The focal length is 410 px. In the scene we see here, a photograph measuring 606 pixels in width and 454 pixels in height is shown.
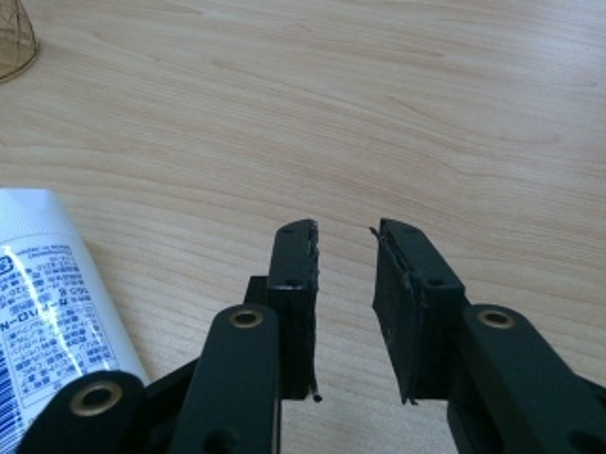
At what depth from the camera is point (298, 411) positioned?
145mm

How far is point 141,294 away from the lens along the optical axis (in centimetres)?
17.1

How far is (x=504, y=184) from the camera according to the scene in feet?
0.68

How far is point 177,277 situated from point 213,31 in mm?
193

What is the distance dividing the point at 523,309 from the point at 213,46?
24.2 centimetres

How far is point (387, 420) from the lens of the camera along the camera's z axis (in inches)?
5.64

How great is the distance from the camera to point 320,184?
20.6 cm

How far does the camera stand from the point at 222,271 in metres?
0.18

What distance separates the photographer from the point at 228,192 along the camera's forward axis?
0.666ft

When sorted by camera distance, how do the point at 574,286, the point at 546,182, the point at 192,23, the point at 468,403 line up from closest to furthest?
1. the point at 468,403
2. the point at 574,286
3. the point at 546,182
4. the point at 192,23

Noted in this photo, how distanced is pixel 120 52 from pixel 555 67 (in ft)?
0.94

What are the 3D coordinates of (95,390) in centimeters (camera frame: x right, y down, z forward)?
(-2.9, 2.3, 5.8)

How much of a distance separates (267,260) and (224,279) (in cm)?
2.0

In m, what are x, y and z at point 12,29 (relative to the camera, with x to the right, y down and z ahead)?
(-0.172, -0.117, 0.243)

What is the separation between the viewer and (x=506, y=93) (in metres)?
0.25

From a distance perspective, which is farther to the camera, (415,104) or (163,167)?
(415,104)

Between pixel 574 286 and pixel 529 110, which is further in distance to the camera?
pixel 529 110
